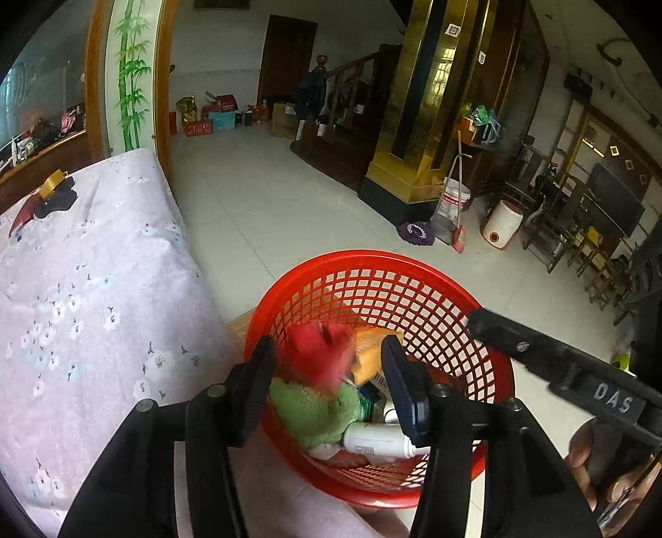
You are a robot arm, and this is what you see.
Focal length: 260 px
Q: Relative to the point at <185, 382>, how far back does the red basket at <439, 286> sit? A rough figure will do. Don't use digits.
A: nine centimetres
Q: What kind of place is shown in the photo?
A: It is a room inside a home, with a pale tiled floor and a wooden staircase at the back.
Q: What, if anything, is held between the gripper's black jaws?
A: The gripper seems to be holding a soft red item above the other things in the basket.
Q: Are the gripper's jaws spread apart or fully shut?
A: The jaws are open, with a clear gap between their tips.
